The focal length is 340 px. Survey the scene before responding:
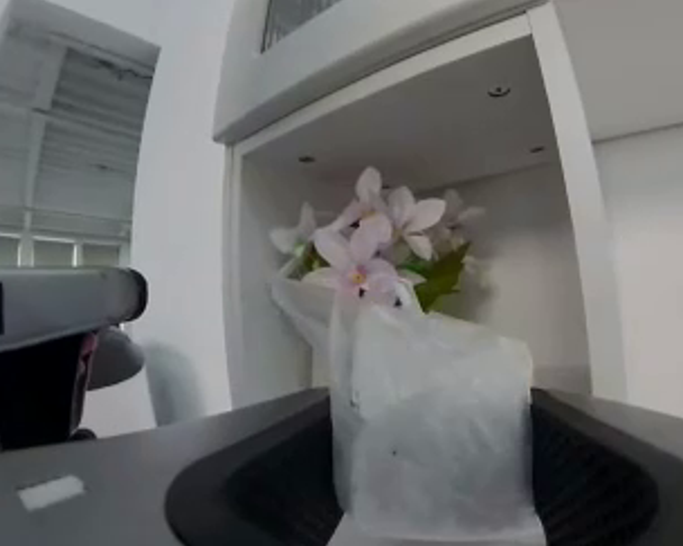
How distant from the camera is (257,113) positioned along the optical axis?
10.33 inches

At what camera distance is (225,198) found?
0.311 m

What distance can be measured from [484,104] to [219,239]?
73.0cm

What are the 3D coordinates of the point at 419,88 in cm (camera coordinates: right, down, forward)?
(4.4, -11.5, 18.9)

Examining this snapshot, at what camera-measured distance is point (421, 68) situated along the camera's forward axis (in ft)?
0.562

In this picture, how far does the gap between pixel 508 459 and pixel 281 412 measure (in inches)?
2.78

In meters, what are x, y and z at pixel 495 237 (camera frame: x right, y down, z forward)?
(0.172, -0.038, 0.356)

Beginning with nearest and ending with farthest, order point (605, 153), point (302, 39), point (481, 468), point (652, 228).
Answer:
point (481, 468), point (302, 39), point (652, 228), point (605, 153)

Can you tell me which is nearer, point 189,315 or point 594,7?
point 594,7

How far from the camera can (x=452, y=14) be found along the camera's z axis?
14.4 centimetres

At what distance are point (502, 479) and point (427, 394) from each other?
1.57 inches

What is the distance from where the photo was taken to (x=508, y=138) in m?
0.252

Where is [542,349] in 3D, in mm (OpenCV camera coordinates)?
(208, 89, 321)

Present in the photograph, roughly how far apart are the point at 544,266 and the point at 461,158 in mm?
148

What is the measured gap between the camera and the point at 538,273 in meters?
0.323

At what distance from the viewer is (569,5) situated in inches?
4.53

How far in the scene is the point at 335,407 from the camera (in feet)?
0.354

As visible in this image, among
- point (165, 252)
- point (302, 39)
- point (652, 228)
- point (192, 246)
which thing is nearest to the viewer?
point (302, 39)

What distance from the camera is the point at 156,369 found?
1.193 meters

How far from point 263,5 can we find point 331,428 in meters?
0.348

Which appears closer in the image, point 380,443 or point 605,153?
point 380,443

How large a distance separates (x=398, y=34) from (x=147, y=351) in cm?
139.7

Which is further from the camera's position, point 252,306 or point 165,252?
point 165,252
